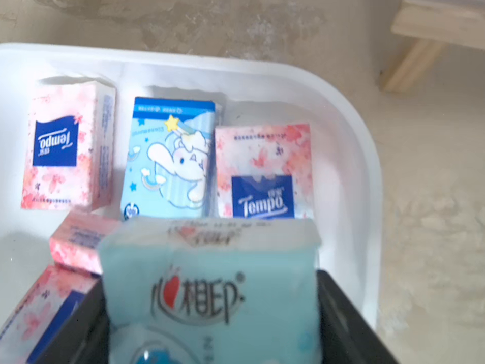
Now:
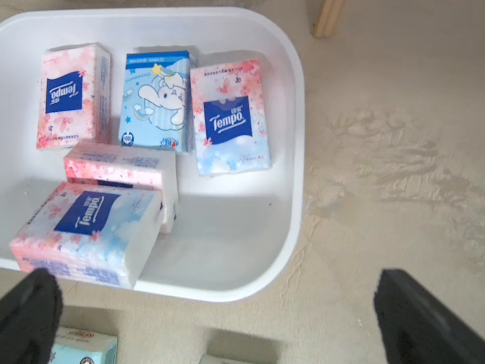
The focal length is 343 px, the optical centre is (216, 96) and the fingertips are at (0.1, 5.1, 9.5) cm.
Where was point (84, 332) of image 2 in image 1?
out of view
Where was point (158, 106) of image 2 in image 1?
[173, 174]
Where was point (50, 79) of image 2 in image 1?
[39, 121]
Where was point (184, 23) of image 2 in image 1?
[211, 73]
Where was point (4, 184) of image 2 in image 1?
out of view
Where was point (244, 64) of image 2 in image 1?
[288, 130]
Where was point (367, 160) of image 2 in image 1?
[446, 266]
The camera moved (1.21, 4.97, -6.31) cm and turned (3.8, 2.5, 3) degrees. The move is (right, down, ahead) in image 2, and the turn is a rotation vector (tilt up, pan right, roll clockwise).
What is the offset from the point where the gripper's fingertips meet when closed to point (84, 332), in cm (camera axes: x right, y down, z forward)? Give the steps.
Same point in image 1: out of view, so can't triangulate
Depth by eye: about 26.1 cm
Right of the camera: about -10.1 cm
Down from the camera: about 16.8 cm
Offset = (right, down, depth) - fingertips = (-10.1, 16.8, 26.1) - (0.1, 5.1, 9.5) = (-10.2, 11.7, 16.6) cm
Between the fingers? no
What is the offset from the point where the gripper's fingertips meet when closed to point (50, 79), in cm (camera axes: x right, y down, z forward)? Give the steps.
Same point in image 1: (39, 121)
Lens distortion: small
With the camera's turn undone = (39, 121) rotated by (-3.8, -2.5, -3) degrees = (20, 155)
Parallax in y = 155 - 79 = 76 px
Pixels from centre = 155 - 96 = 59 px
Depth = (focal length * move down - pixels from centre * move ahead) / parallax = (343 * 4.97 - 59 * (-6.31)) / 76 = (1704.71 - (-372.29)) / 76 = 2077 / 76 = 27.3 cm
Right of the camera = (x - centre x) * depth / focal length = (50 - 216) * 27.3 / 343 = -13.2 cm
Down from the camera = (y - centre y) * depth / focal length = (79 - 96) * 27.3 / 343 = -1.4 cm
Offset = (right, down, depth) - fingertips = (-13.2, -1.4, 27.3) - (0.1, 5.1, 9.5) = (-13.3, -6.5, 17.8) cm
Between the fingers? no
